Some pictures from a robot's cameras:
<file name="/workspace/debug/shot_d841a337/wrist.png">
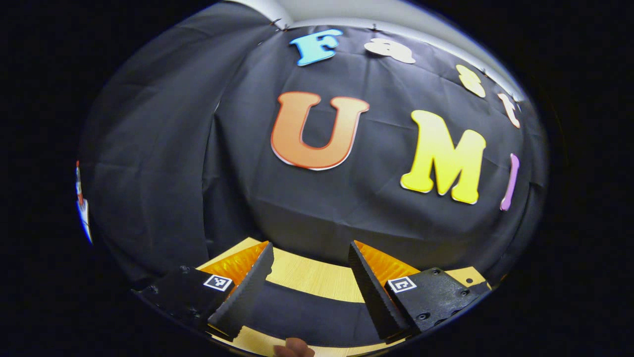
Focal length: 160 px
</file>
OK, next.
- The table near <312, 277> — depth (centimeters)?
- about 38.4 centimetres
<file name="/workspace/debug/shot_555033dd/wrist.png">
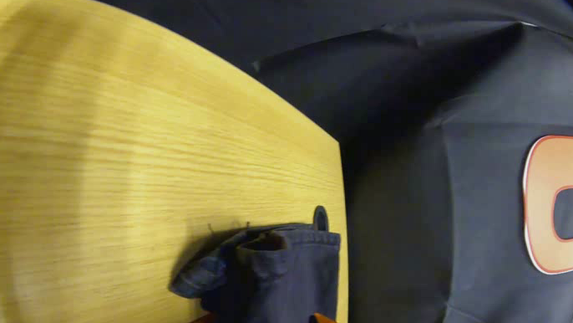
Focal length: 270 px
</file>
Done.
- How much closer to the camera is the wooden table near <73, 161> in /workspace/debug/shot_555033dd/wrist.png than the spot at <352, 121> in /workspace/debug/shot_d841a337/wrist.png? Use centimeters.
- 35.6 centimetres
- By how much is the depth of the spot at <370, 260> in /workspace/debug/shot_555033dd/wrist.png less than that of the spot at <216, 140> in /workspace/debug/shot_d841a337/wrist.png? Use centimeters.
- 12.6 centimetres
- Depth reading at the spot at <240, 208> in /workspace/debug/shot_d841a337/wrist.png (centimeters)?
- about 53.6 centimetres
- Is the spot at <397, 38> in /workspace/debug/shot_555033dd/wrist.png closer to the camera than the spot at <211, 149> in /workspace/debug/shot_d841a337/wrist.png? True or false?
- true
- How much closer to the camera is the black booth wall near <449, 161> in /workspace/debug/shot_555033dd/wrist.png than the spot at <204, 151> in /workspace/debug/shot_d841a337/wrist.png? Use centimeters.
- 13.9 centimetres
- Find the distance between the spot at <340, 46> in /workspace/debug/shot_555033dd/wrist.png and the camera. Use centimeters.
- about 47.1 centimetres
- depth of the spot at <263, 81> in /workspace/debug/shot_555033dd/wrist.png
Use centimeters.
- about 54.9 centimetres
